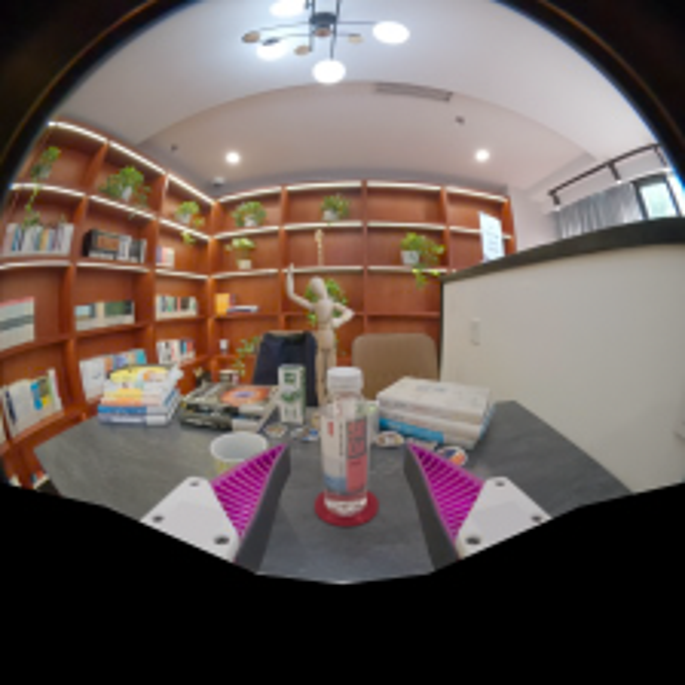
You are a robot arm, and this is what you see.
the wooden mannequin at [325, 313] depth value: 0.538 m.
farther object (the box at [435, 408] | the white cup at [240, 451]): The box.
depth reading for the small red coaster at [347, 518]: 0.289 m.
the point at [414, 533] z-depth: 0.254 m.
